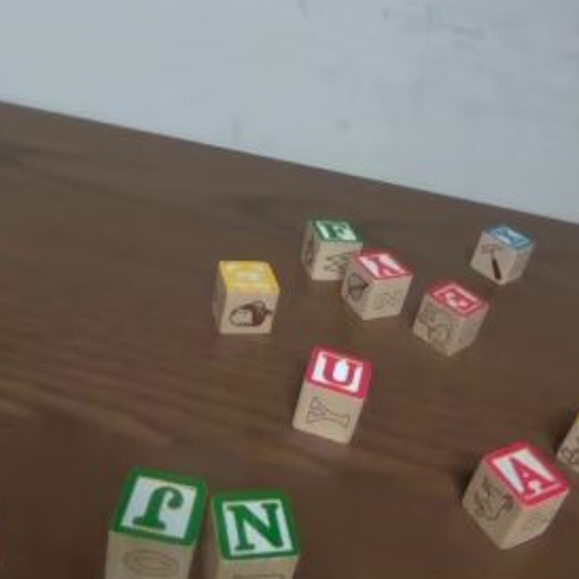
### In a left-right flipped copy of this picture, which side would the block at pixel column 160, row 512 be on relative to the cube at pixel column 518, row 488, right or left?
right

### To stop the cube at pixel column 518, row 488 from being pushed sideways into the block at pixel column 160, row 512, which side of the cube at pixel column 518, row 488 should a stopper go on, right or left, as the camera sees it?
left

